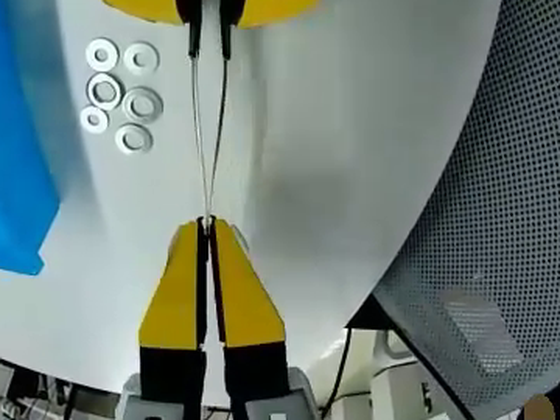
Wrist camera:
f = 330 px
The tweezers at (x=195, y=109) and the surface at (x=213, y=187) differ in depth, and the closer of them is the tweezers at (x=195, y=109).
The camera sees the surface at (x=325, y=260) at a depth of 23 cm.
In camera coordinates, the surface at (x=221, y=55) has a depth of 13 cm.
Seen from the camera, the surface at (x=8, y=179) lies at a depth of 12 cm.
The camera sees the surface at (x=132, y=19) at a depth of 11 cm.
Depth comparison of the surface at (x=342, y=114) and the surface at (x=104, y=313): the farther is the surface at (x=104, y=313).
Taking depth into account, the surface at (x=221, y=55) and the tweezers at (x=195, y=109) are 3 cm apart.
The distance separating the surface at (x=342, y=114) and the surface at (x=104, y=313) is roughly 29 cm.
